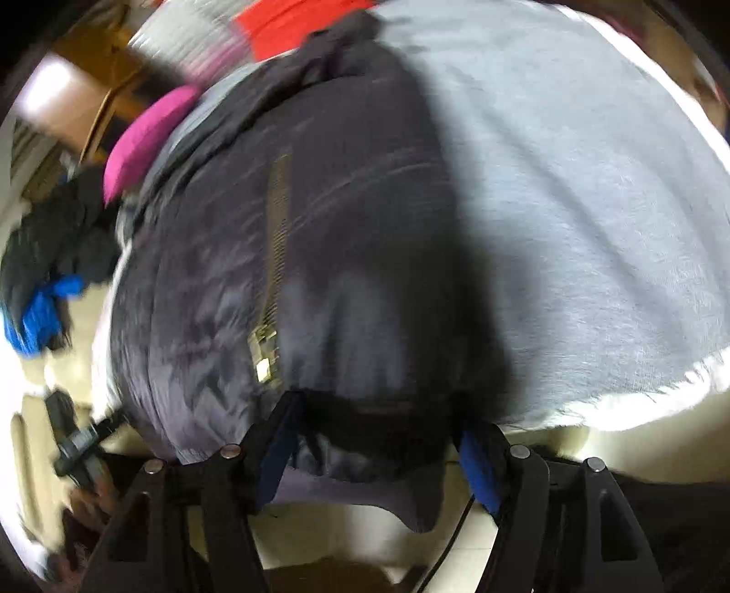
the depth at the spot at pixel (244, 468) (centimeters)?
7 centimeters
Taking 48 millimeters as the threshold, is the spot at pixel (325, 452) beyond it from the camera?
yes
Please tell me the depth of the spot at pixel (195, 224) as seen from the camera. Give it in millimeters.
185 millimeters
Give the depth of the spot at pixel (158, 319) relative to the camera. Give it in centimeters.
18 centimeters
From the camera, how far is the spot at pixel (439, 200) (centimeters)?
10 centimeters
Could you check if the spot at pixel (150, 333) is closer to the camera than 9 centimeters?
no
